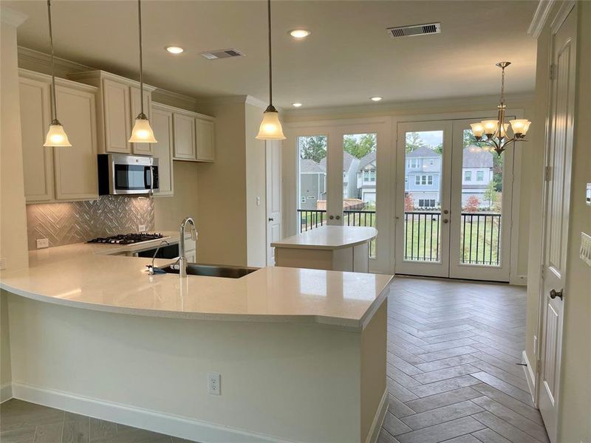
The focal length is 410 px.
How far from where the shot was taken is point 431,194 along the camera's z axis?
637 cm

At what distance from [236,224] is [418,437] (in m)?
4.01

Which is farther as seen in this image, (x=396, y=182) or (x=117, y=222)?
(x=396, y=182)

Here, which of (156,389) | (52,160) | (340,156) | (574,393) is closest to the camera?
(574,393)

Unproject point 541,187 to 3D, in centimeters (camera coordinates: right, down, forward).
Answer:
(172, -24, 289)

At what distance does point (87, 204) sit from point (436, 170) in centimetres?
479

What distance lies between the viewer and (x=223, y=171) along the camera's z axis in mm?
5945

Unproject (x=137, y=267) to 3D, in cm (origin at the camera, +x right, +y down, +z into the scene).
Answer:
(-110, 32, 290)

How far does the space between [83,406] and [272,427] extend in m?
1.32

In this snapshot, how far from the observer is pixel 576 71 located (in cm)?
201

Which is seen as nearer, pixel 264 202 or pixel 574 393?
pixel 574 393

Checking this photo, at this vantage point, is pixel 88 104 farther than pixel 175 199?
No

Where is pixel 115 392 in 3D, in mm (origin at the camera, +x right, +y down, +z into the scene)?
(-1127, 1071, 2598)

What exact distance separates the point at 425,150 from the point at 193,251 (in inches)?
149

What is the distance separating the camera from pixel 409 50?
12.4 ft

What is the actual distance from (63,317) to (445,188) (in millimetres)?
5307

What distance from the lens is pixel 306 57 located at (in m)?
3.93

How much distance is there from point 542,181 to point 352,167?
402 centimetres

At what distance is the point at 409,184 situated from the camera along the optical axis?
6.46 m

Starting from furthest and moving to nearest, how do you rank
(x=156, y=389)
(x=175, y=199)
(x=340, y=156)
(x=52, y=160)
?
1. (x=340, y=156)
2. (x=175, y=199)
3. (x=52, y=160)
4. (x=156, y=389)

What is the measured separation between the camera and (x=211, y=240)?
607cm

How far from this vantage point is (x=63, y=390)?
9.04 feet

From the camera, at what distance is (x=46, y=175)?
3.47 meters
